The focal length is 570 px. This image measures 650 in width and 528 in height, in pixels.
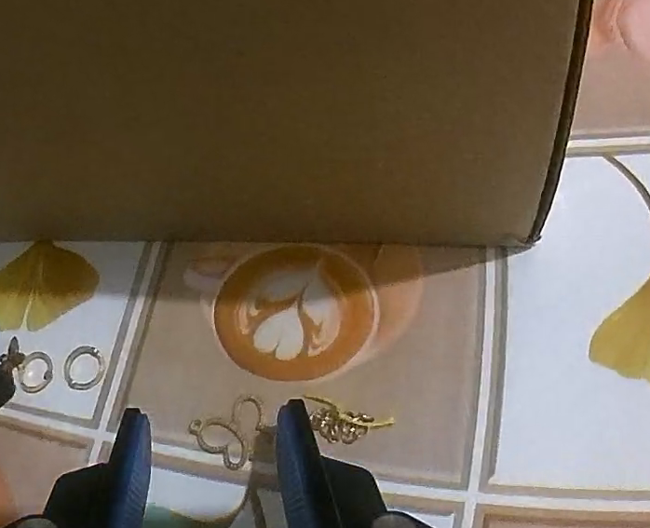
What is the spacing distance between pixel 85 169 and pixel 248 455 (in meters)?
0.083

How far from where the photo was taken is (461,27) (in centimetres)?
8.7

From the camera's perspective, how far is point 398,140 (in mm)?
115

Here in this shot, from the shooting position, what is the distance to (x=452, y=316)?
0.468 feet

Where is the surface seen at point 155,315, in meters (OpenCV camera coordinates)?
(-0.048, 0.015, 0.157)

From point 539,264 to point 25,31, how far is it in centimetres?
13.1

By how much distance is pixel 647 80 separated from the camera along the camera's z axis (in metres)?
0.157

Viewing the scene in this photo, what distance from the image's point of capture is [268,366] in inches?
5.68

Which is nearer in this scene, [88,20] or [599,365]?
[88,20]

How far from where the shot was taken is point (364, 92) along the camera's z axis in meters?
0.104

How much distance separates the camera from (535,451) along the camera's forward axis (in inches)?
4.82

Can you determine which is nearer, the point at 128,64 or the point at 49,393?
the point at 128,64

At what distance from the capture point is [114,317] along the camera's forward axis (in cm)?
15.9

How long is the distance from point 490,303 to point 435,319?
0.59 inches

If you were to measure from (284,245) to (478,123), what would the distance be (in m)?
0.071

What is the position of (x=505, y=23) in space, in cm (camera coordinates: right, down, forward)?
(3.1, -3.8, 8.5)

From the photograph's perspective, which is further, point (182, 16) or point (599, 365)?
point (599, 365)

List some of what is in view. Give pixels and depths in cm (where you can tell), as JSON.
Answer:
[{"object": "open-wire butterfly pendant", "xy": [234, 432]}, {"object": "small leaf-shaped sprig", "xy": [350, 422], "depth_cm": 13.4}, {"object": "torn-edged cardboard box", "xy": [216, 62], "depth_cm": 9.9}]
